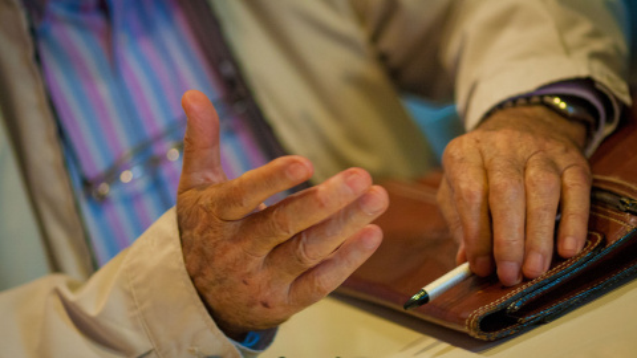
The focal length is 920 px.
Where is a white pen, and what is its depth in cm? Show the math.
Location: (438, 287)
Endpoints: (405, 308), (467, 268)
Apparent size = √((467 − 405)² + (308 − 268)²) = 74 px
True size ≈ 4.3 cm
Distance = focal length × true size ÷ apparent size = 920 × 4.3 ÷ 74 = 53.5 cm
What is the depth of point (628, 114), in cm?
68.9
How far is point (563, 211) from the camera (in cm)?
54.7
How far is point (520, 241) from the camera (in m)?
0.534
